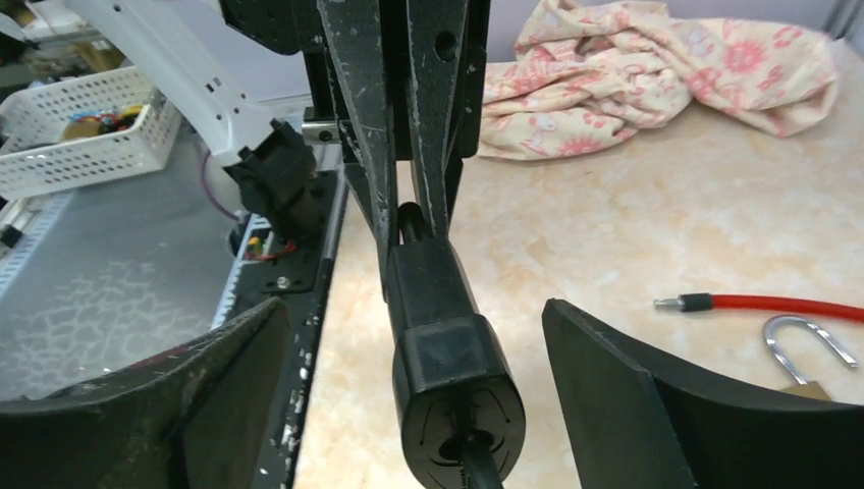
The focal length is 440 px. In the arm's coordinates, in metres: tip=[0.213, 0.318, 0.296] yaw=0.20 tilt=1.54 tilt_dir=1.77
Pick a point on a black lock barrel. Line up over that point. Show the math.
Black lock barrel: at (444, 307)
Spot straight below the gripper: (420, 308)
Gap right in the picture ≈ 0.013 m
Gap up in the picture ≈ -0.022 m
Picture right, in the arm's axes = (cos(yaw), sin(yaw)) = (cos(0.20), sin(0.20)) = (0.980, 0.199)
Picture up, in the arm's axes = (-sin(yaw), cos(yaw)) = (-0.199, 0.980)
Move = gap right · picture right + gap up · picture up = 0.013 · (0.980, 0.199) + (-0.022) · (-0.199, 0.980) = (0.017, -0.019) m
New position = tip + move = (0.213, 0.318) + (0.017, -0.019) = (0.230, 0.299) m
Distance to move = √(0.017² + (-0.019)²) = 0.025 m
Lined up before moving (within 0.02 m)? 0.025 ≥ 0.02, so no
